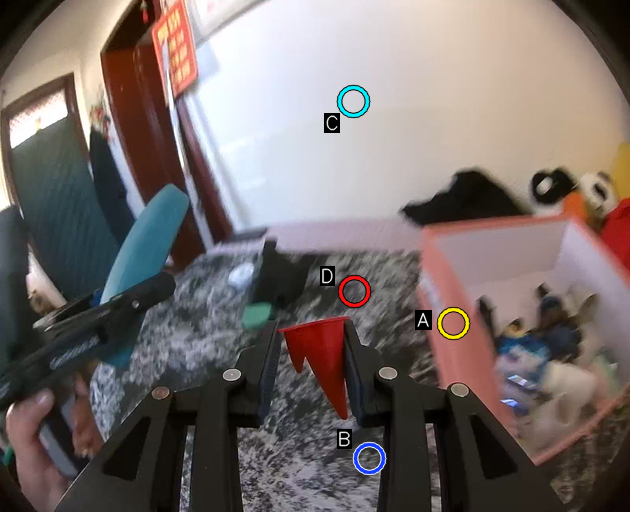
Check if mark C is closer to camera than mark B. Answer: no
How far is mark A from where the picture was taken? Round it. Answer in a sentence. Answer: Its depth is about 0.22 m.
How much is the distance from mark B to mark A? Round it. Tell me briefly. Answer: 0.18 m or so.
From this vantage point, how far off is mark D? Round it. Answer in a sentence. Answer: Mark D sits about 0.44 m away.
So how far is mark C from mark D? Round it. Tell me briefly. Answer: Around 0.53 m.
